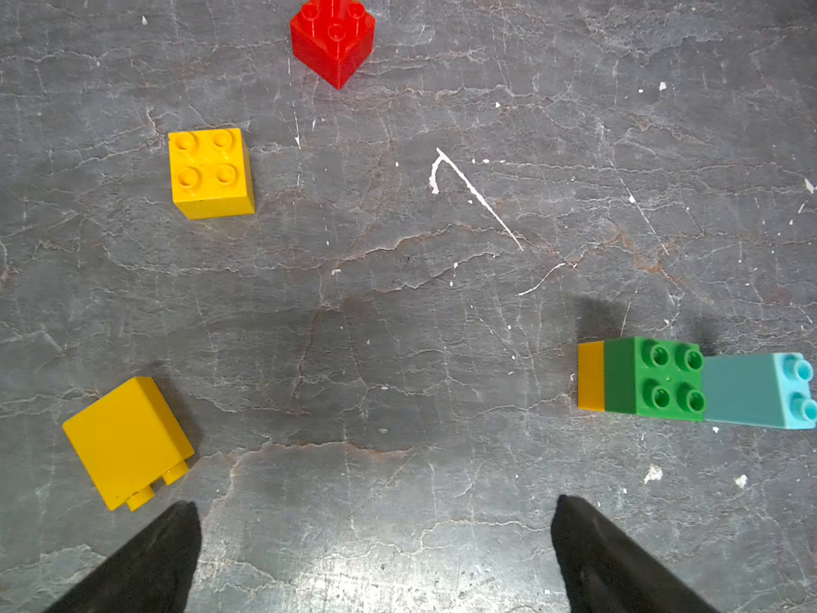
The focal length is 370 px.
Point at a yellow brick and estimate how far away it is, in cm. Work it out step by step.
Pixel: (129, 442)
Edge pixels: (103, 397), (152, 482)
Apparent size = sqrt((152 - 103)**2 + (482 - 397)**2) = 98 px
Physical size ~ 3.8 cm
Distance = focal length * physical size / apparent size = 370 * 3.8 / 98 = 14.3 cm
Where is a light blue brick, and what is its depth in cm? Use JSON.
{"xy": [754, 387], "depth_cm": 17.4}
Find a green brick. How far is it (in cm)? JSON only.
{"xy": [651, 368], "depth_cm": 15.9}
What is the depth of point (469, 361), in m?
0.188
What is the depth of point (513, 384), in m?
0.189
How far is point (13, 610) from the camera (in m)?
0.149
